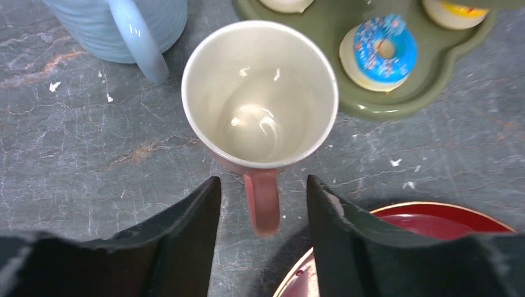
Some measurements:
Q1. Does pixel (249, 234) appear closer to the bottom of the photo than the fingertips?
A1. Yes

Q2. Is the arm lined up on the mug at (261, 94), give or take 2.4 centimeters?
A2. Yes

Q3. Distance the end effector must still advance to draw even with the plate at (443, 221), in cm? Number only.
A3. 2.1

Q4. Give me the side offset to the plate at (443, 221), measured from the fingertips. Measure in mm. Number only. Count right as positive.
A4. 163

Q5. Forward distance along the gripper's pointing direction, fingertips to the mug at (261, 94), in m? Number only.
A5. 0.065

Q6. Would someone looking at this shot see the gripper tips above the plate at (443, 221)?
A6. Yes

